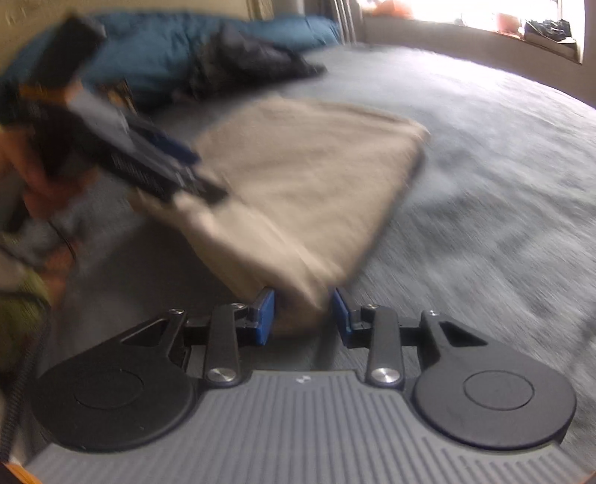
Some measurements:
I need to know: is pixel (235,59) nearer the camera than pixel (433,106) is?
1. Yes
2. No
2. No
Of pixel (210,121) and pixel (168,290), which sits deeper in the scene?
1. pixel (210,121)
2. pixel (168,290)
1. pixel (210,121)
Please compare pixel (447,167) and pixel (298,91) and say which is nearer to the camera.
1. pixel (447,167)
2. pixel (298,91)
1. pixel (447,167)
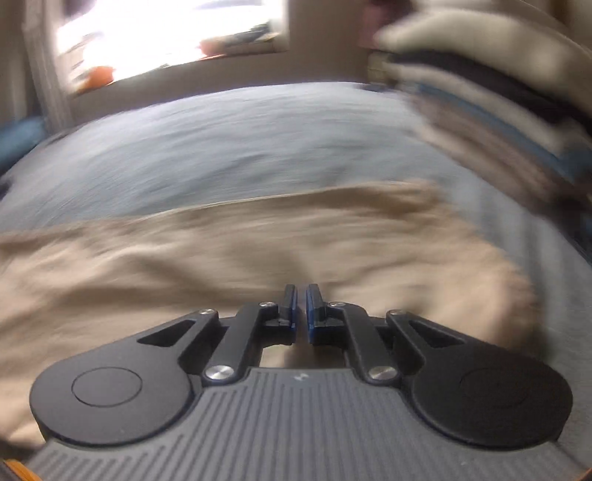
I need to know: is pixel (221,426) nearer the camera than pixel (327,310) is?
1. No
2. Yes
2. Yes
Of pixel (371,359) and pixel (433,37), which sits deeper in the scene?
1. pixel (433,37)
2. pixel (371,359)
1. pixel (433,37)
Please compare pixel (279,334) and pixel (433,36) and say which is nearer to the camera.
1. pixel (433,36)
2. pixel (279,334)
2. pixel (279,334)
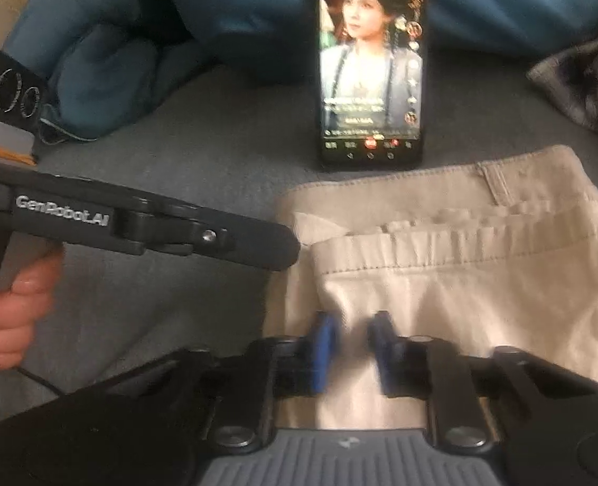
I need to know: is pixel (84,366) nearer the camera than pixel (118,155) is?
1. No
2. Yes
2. Yes
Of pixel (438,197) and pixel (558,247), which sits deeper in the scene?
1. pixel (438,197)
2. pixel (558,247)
1. pixel (438,197)
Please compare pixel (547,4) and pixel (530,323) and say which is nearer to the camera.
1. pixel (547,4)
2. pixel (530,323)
2. pixel (530,323)
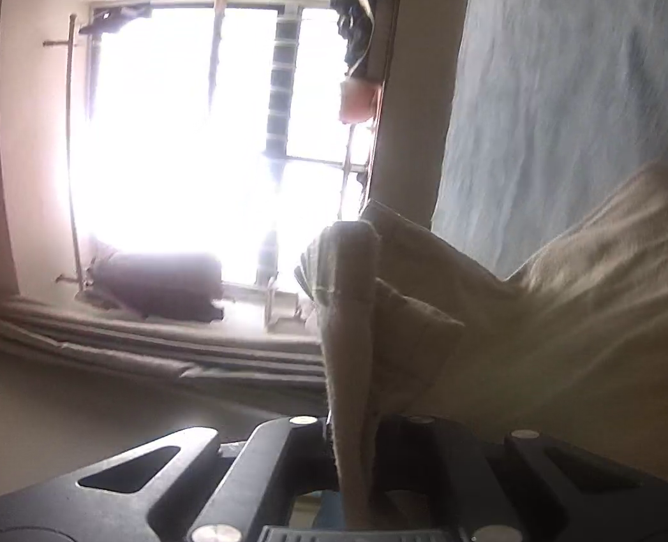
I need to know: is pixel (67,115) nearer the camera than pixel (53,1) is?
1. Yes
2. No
2. No
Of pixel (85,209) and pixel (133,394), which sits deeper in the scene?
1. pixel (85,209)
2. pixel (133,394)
1. pixel (85,209)
